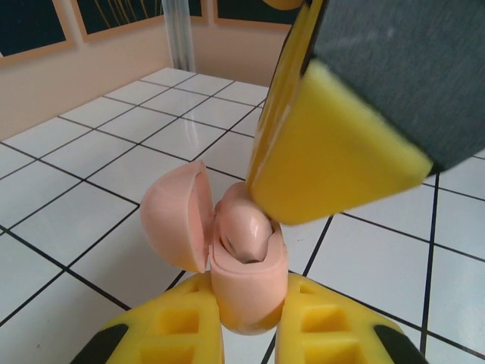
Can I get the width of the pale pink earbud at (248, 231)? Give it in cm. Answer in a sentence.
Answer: The pale pink earbud at (248, 231) measures 1.3 cm across.
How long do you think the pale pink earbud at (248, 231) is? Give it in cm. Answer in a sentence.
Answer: The actual length of the pale pink earbud at (248, 231) is close to 1.9 cm.
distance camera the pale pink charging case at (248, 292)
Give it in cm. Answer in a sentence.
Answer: Relative to the camera, the pale pink charging case at (248, 292) sits at a depth of 7.0 cm.
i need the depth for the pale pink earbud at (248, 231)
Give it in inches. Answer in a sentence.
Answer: Looking through the camera, the pale pink earbud at (248, 231) is about 2.9 in away.
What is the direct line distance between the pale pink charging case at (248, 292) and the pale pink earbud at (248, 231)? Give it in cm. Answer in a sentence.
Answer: The estimated distance from the pale pink earbud at (248, 231) to the pale pink charging case at (248, 292) is 1.4 cm.
